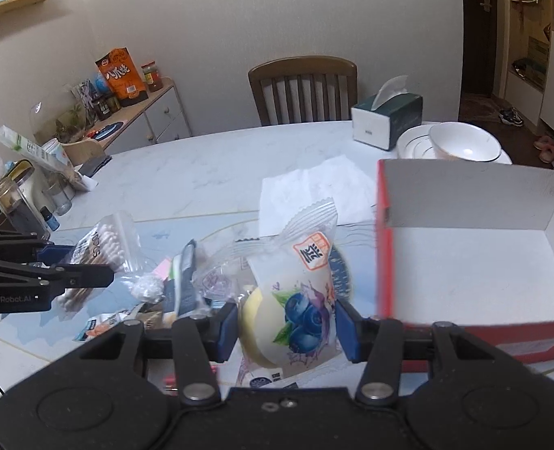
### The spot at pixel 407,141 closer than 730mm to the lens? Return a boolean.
True

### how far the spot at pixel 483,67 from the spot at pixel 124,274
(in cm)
Roughly 333.7cm.

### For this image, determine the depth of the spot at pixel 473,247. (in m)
Roughly 0.343m.

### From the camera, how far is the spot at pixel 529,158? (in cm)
Roughly 161.8cm.

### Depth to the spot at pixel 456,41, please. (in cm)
Roughly 94.6cm.

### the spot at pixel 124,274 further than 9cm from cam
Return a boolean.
True

